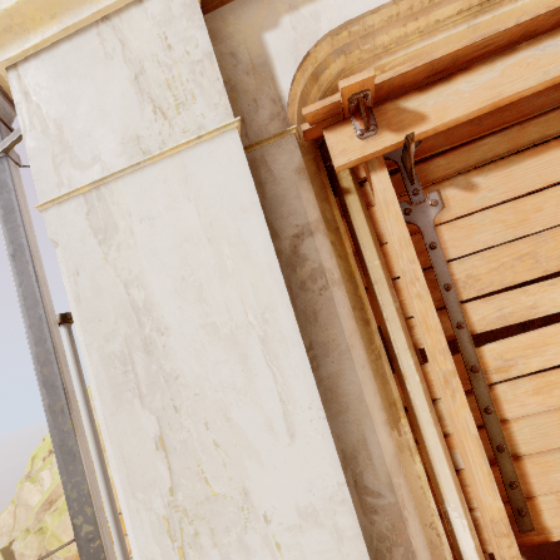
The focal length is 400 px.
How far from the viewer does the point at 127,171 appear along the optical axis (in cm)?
179

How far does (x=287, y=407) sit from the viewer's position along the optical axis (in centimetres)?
155

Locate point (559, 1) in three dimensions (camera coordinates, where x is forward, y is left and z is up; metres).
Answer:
(1.58, -1.05, 1.04)

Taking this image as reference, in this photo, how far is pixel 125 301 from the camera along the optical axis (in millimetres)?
1744

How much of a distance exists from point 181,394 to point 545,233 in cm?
175

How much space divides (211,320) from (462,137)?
4.73ft

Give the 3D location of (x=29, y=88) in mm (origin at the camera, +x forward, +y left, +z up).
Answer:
(1953, 1183, 896)

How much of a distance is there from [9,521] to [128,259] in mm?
35742

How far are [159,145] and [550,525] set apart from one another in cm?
237

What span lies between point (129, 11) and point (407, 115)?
132 cm

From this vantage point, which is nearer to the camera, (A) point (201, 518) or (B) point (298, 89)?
(A) point (201, 518)

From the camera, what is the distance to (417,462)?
1745 millimetres

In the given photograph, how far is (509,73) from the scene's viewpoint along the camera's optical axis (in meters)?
1.67

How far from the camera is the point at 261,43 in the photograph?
1.98 metres

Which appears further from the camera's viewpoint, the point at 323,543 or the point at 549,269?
the point at 549,269

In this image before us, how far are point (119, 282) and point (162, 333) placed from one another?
0.30m

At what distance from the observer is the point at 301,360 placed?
5.11ft

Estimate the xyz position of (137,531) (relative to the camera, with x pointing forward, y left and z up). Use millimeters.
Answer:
(1631, 607, -1072)

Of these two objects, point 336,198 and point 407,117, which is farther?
point 336,198

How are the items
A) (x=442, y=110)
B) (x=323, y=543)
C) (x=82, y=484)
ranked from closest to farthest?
(x=323, y=543) < (x=442, y=110) < (x=82, y=484)

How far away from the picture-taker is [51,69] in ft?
6.35

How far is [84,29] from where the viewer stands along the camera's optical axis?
75.4 inches

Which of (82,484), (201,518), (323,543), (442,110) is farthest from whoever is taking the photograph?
(82,484)
